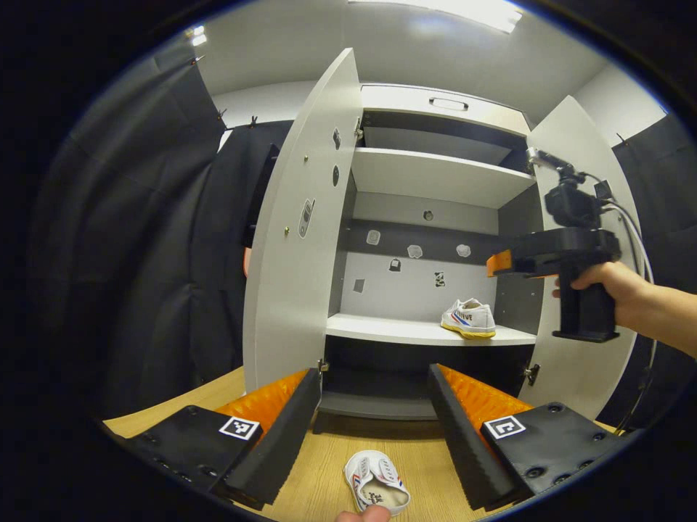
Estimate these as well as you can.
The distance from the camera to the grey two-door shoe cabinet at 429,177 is 0.542 m.
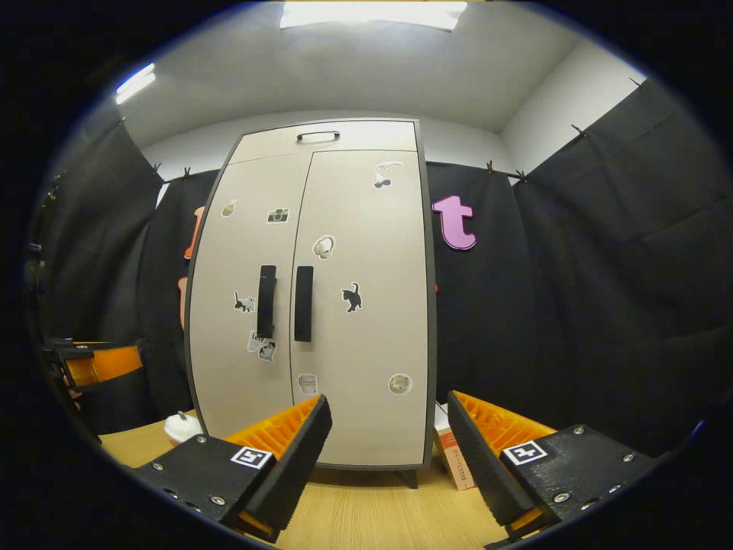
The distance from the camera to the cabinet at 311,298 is 0.429 m.
